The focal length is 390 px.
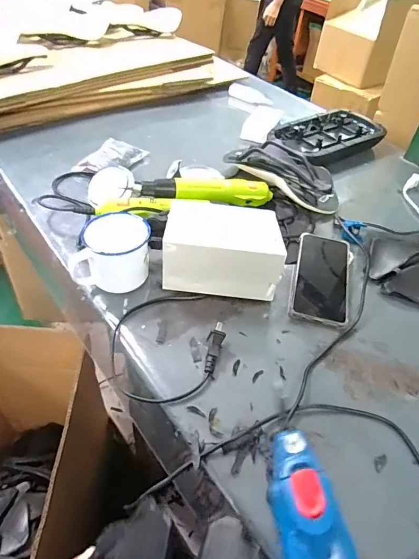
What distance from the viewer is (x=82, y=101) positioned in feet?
2.881

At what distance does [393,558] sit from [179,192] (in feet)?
1.750

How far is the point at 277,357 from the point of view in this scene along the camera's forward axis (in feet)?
1.626

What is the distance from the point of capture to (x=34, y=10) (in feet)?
3.559

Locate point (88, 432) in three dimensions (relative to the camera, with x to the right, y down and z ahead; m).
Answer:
(-0.307, 0.390, 1.007)

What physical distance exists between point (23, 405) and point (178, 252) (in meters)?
0.878

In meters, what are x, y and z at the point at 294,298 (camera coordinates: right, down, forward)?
(0.122, 0.027, 0.556)

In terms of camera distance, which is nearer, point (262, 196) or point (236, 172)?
point (262, 196)

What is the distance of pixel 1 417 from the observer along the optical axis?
1.075 metres

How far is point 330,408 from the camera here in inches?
17.71

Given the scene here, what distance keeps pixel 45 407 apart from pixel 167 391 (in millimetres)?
878

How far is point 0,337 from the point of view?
97.4 centimetres

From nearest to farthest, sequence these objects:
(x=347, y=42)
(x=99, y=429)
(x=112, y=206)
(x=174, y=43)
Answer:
1. (x=112, y=206)
2. (x=99, y=429)
3. (x=174, y=43)
4. (x=347, y=42)

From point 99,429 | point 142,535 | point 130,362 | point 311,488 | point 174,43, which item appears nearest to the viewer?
point 311,488

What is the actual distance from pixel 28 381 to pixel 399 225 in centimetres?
105.1

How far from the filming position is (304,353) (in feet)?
1.647

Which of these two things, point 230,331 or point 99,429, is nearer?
point 230,331

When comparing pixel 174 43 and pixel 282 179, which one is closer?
pixel 282 179

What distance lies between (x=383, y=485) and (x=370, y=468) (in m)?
0.018

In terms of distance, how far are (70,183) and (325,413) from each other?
58.8 centimetres

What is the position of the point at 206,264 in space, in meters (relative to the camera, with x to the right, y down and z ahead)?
(-0.003, -0.020, 0.516)

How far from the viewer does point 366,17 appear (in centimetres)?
179.9

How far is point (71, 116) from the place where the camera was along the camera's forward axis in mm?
885
